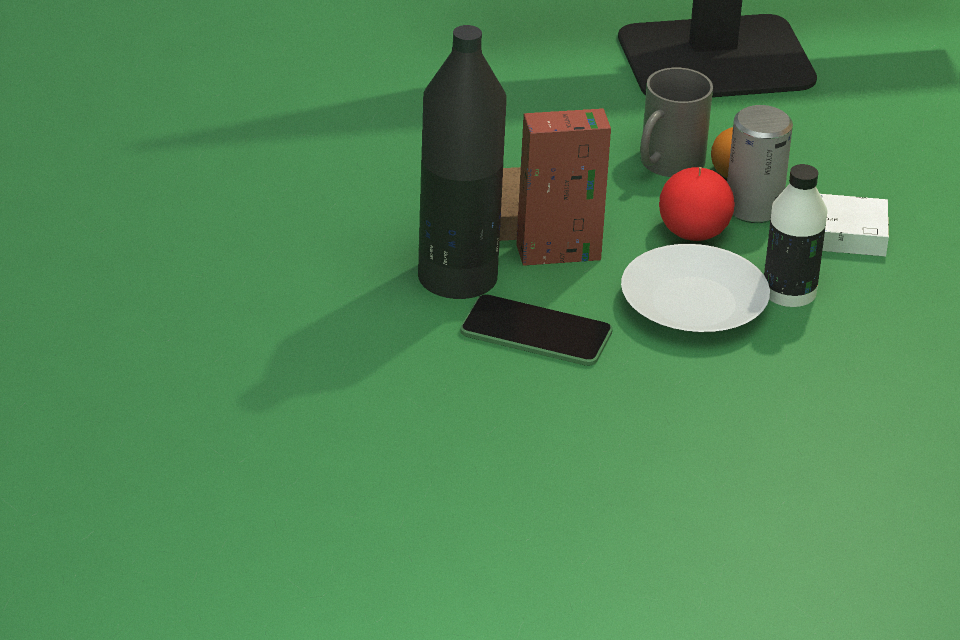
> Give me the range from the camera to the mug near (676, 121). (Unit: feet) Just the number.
10.9
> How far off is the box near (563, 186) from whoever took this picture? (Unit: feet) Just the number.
10.3
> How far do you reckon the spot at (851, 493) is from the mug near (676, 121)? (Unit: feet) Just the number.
1.9
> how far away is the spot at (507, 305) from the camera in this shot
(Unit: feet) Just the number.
10.3
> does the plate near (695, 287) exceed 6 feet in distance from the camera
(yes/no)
yes
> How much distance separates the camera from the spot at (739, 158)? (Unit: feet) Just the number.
10.7
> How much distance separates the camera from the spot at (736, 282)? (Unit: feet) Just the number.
10.4
